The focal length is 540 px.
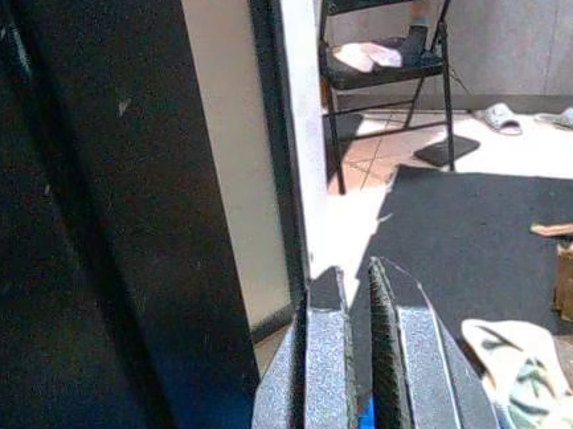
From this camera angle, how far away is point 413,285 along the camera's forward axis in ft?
0.303

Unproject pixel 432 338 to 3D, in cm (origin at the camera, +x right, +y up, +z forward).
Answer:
(2.2, -1.9, 8.1)

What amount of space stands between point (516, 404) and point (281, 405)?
39.6 cm

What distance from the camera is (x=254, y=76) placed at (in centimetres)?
104.8

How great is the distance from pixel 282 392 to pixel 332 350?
1.0cm

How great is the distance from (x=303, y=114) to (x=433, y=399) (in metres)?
1.158

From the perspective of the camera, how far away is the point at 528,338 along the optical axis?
1.454ft

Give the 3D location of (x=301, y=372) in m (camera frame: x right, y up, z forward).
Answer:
(0.002, -0.023, 0.079)

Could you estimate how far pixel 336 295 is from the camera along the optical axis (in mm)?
94

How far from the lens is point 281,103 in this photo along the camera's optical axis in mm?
1116

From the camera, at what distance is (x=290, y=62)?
1.110 m

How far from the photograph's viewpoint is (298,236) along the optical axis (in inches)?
50.05

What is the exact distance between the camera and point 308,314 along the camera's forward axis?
8.8 cm

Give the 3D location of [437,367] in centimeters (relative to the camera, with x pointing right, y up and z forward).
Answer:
(2.1, -2.2, 7.6)

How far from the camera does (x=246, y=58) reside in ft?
3.343
